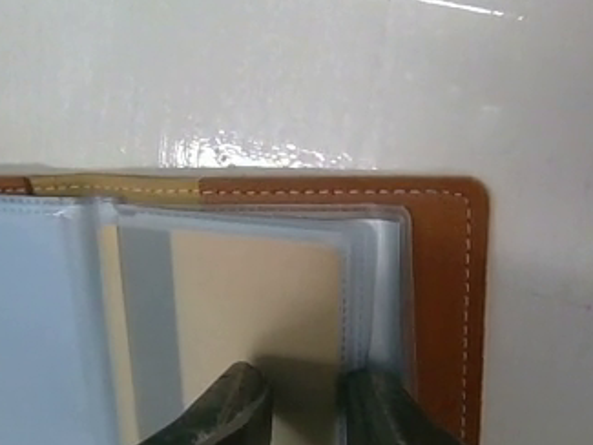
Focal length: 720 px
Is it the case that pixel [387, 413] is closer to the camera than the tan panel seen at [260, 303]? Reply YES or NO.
YES

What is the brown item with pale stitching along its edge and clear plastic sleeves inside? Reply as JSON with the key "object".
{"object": "wallet or card holder"}

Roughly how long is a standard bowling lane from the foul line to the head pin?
About 18 metres (60 feet)

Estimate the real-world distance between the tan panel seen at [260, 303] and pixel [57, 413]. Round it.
It comes to 7 centimeters.

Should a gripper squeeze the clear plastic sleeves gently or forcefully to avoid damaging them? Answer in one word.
Gently

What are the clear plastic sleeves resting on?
The clear plastic sleeves are resting on the brown stitched cover.

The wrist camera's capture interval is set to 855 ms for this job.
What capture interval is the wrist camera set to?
The wrist camera's capture interval is set to 855 ms.

